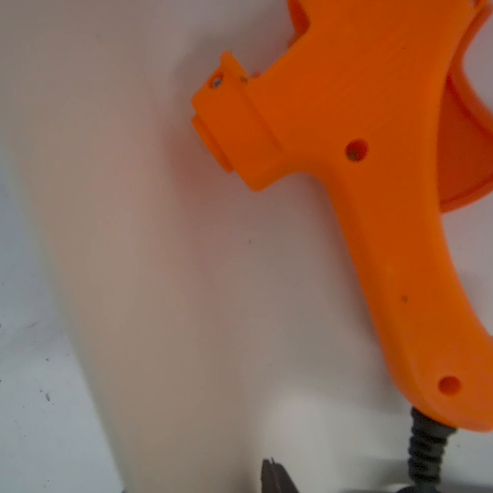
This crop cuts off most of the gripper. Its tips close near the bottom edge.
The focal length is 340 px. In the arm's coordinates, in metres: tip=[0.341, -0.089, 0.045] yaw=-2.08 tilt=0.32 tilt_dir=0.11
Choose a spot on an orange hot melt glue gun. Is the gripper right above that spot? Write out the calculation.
Orange hot melt glue gun: pixel (381, 193)
Spot straight below the gripper: (215, 413)
Gap right in the picture ≈ 0.042 m
Gap up in the picture ≈ 0.073 m
Picture right, in the arm's axes = (cos(yaw), sin(yaw)) = (cos(-2.08), sin(-2.08)) = (-0.487, -0.873)
Picture up, in the arm's axes = (-sin(yaw), cos(yaw)) = (0.873, -0.487)
Move = gap right * picture right + gap up * picture up = 0.042 * (-0.487, -0.873) + 0.073 * (0.873, -0.487) = (0.043, -0.072) m
New position = tip + move = (0.341, -0.089) + (0.043, -0.072) = (0.384, -0.161) m
Distance to move = sqrt(0.043^2 + (-0.072)^2) = 0.084 m
Lined up (within 0.02 m)? 0.084 >= 0.02, so no
